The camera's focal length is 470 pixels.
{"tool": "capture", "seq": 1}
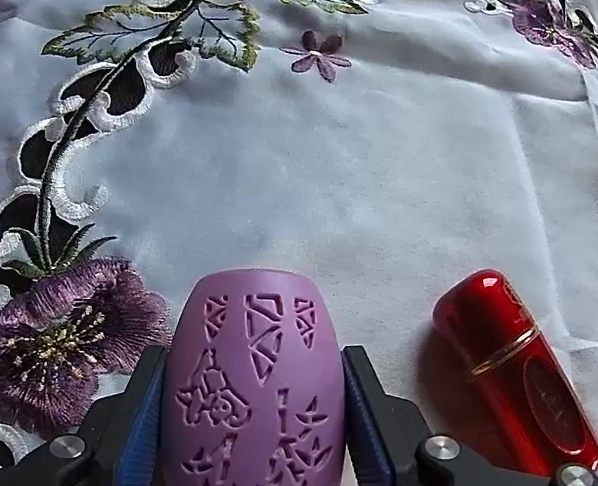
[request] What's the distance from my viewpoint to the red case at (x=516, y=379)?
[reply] Depth: 0.115 m.
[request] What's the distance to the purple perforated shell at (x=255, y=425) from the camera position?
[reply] Close to 0.091 m.
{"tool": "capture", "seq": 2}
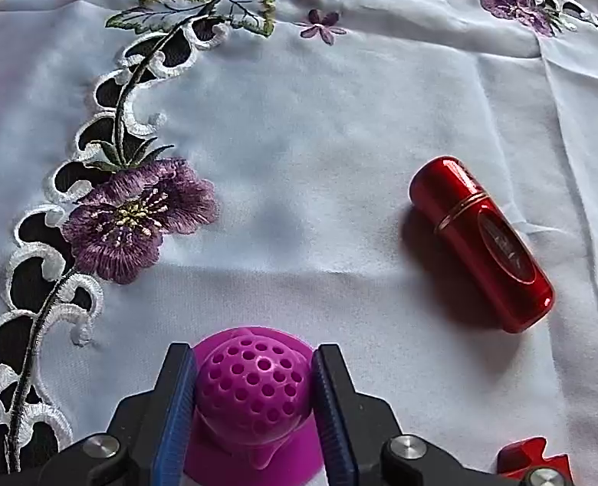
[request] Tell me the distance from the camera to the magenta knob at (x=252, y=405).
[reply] Approximately 0.107 m.
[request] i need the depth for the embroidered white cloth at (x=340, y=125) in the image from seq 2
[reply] I'd say 0.206 m.
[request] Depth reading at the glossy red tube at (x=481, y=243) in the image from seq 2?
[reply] Somewhere near 0.161 m.
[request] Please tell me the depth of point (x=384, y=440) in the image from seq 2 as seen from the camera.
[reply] 0.082 m, roughly.
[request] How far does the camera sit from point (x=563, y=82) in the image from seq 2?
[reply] The camera is 0.240 m from point (x=563, y=82) in the image from seq 2.
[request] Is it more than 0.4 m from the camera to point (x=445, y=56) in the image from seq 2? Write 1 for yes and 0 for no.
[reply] 0
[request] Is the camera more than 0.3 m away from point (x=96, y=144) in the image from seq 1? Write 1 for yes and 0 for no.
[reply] 0
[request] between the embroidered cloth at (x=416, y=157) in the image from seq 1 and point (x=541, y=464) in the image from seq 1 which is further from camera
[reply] The embroidered cloth at (x=416, y=157) in the image from seq 1 is more distant.
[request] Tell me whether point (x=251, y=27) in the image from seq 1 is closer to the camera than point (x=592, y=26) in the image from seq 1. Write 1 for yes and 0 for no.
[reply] 1
